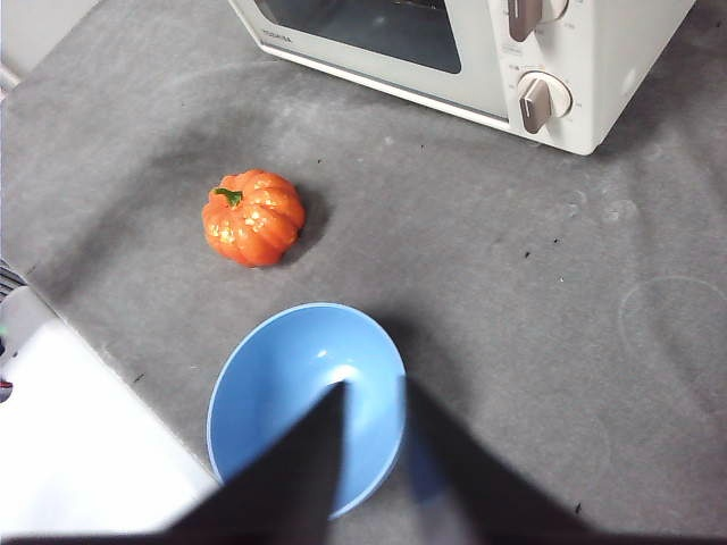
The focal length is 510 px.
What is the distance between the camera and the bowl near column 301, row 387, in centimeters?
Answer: The camera is 37.7 centimeters from the bowl near column 301, row 387.
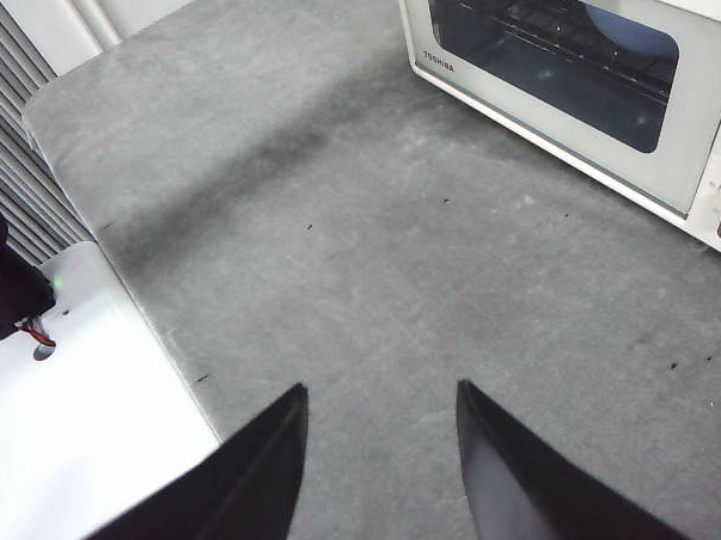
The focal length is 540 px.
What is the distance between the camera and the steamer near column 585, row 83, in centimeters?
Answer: The camera is 35.8 centimeters from the steamer near column 585, row 83.
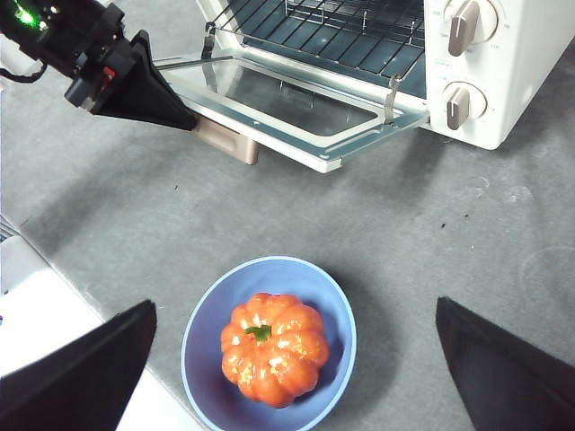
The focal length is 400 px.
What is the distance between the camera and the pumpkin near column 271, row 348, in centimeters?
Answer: The camera is 29.1 centimeters from the pumpkin near column 271, row 348.
